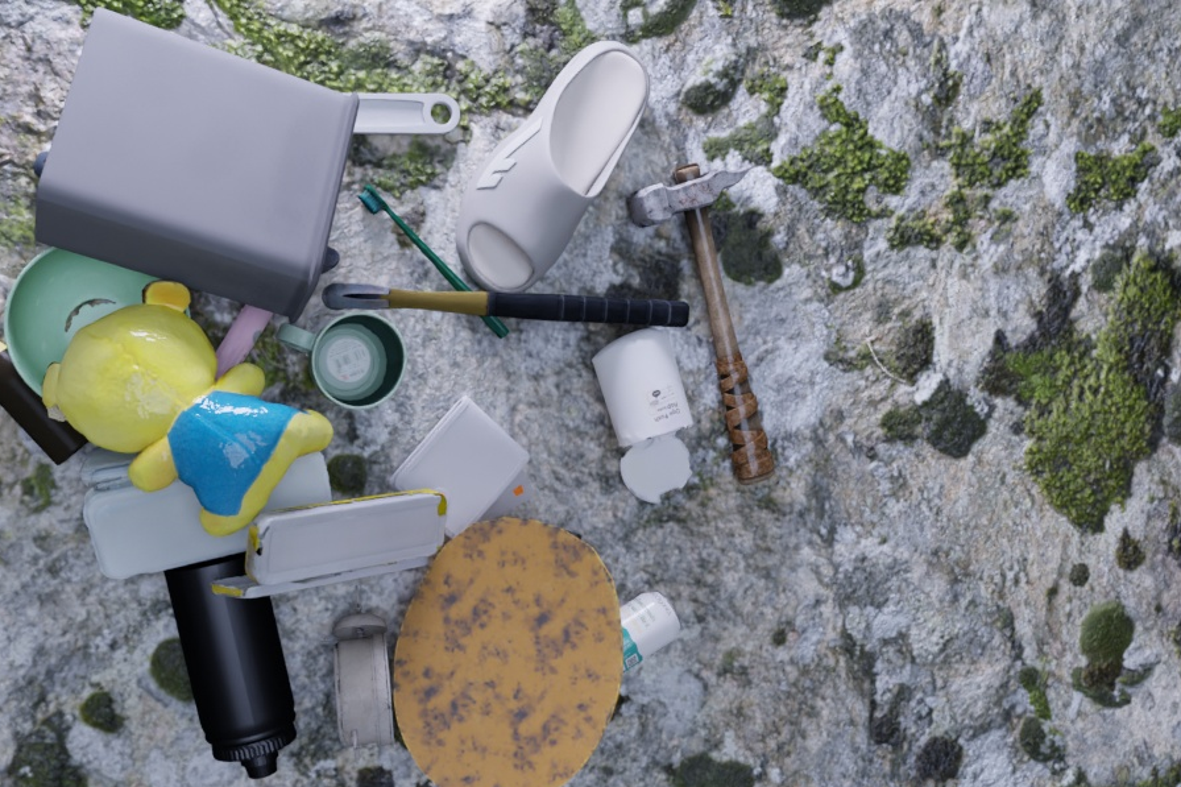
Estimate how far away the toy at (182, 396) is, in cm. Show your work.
Endpoints: (80, 330), (268, 503)
Physical size ≈ 20.6 cm
Size in pixels = √((268 − 80)² + (503 − 330)²) = 255 px
Focal length ≈ 1210 px
Distance from the camera = focal length × physical size / size in pixels = 1210 × 20.6 / 255 = 97.7 cm
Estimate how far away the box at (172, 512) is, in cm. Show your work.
Endpoints: (86, 494), (331, 499)
Physical size ≈ 21.8 cm
Size in pixels = √((331 − 86)² + (499 − 494)²) = 245 px
Distance from the camera = focal length × physical size / size in pixels = 1210 × 21.8 / 245 = 107.7 cm
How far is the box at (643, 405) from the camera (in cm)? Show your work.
Endpoints: (627, 333), (668, 492)
Physical size ≈ 15.7 cm
Size in pixels = √((668 − 627)² + (492 − 333)²) = 164 px
Distance from the camera = focal length × physical size / size in pixels = 1210 × 15.7 / 164 = 115.8 cm
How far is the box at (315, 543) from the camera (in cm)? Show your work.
Endpoints: (213, 581), (444, 538)
Physical size ≈ 20.4 cm
Size in pixels = √((444 − 213)² + (581 − 538)²) = 235 px
Distance from the camera = focal length × physical size / size in pixels = 1210 × 20.4 / 235 = 105.0 cm
